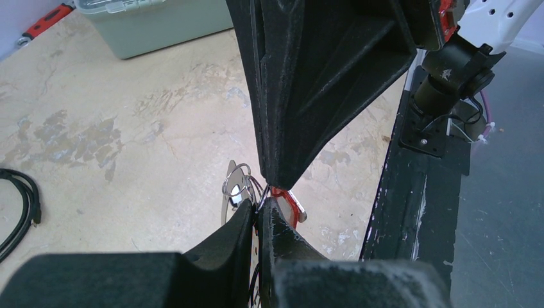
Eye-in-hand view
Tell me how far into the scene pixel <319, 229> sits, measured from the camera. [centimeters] Maybe 37.6 centimetres.
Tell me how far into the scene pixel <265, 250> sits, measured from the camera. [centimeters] Maybe 8.5 centimetres.
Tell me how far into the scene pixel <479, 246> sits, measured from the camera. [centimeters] Maybe 36.6 centimetres.
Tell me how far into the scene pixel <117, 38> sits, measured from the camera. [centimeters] Maybe 46.9 centimetres.
